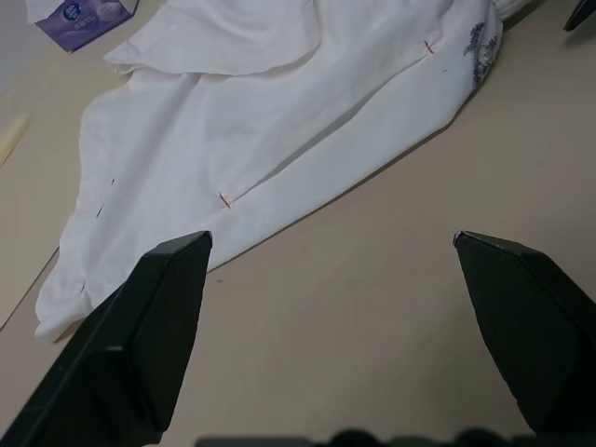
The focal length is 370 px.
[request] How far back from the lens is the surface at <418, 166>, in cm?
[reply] I'd estimate 17.5 centimeters.
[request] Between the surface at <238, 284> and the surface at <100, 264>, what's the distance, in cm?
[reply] They're about 12.1 centimeters apart.
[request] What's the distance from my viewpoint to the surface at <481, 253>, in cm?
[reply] 9.0 centimeters or so.
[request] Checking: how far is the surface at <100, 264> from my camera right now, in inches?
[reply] Depth: 9.8 inches.
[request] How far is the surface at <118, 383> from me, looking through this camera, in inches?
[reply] Maybe 2.4 inches.
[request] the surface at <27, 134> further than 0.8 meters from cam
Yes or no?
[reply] No
